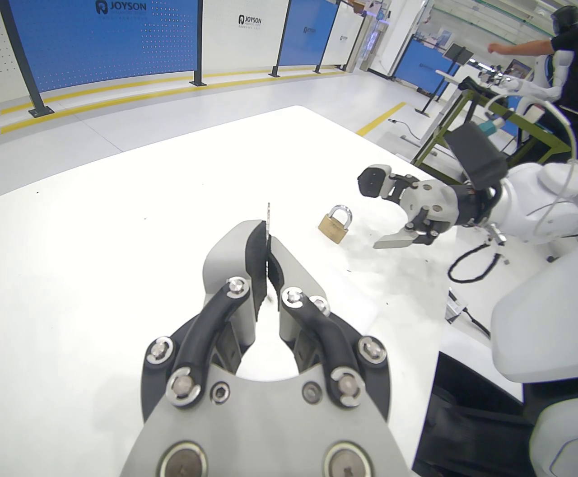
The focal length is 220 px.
the spot at (438, 427) or the padlock seen at (336, 223) in front: the padlock seen at (336, 223)
the spot at (410, 382) or the spot at (438, 278) in front: the spot at (410, 382)
the spot at (351, 219) or the spot at (417, 99) in front: the spot at (351, 219)
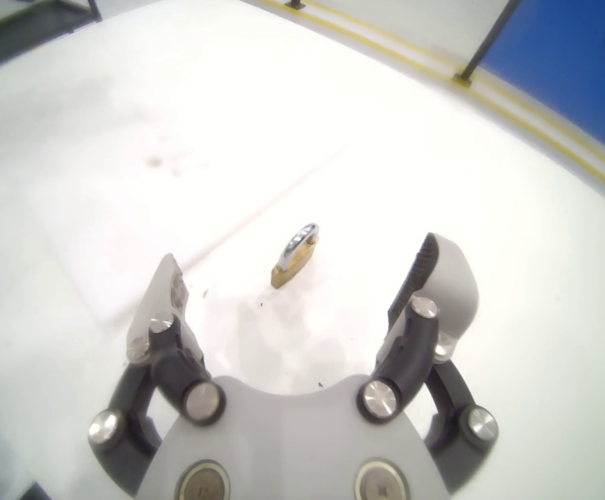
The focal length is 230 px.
the spot at (385, 134) or the small brass padlock seen at (293, 259) in front: the small brass padlock seen at (293, 259)
the spot at (409, 358) or the spot at (342, 190) in front: the spot at (409, 358)
the spot at (308, 83) or the spot at (91, 206) in front: the spot at (91, 206)
